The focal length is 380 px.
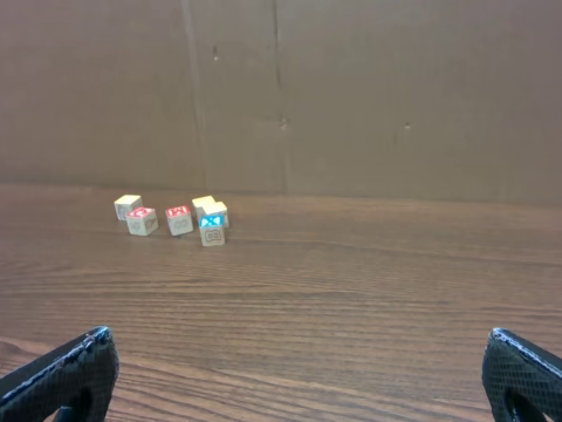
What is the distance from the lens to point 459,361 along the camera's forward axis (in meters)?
0.312

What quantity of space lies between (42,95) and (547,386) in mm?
855

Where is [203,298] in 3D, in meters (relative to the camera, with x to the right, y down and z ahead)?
(-0.084, 0.095, 0.416)

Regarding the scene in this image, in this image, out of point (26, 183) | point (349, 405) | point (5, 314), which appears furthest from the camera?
point (26, 183)

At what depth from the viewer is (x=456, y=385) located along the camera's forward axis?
29.2cm

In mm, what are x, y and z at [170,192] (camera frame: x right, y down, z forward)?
(-204, -33, 712)

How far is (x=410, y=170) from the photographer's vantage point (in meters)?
0.592

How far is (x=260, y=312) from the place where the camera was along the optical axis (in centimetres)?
38.9

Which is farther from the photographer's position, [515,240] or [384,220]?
[384,220]

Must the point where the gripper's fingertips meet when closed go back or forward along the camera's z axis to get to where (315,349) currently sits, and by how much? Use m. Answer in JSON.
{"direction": "forward", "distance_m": 0.243}

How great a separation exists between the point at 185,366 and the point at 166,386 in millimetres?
22

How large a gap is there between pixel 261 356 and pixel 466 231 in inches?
13.11

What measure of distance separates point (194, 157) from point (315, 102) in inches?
9.41

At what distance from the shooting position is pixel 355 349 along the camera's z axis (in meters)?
0.334

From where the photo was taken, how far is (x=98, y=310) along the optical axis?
41.1 cm

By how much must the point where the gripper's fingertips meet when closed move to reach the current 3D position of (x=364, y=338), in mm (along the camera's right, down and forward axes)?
(73, 82, 251)

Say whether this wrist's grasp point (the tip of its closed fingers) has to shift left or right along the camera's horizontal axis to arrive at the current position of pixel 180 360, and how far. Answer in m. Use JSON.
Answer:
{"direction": "left", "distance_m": 0.092}

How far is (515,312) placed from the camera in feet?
1.175

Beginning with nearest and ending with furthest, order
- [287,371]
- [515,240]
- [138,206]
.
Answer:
[287,371]
[515,240]
[138,206]

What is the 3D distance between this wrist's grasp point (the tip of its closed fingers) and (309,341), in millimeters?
267

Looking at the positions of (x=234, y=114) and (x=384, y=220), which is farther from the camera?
(x=234, y=114)

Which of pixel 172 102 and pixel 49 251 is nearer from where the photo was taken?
pixel 49 251

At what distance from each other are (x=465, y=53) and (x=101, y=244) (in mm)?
569

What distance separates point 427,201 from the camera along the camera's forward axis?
0.601 meters

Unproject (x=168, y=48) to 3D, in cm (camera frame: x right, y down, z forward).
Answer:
(-17.9, -25.8, 60.9)

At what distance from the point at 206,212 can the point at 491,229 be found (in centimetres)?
39.3

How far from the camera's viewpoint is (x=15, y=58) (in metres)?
0.702
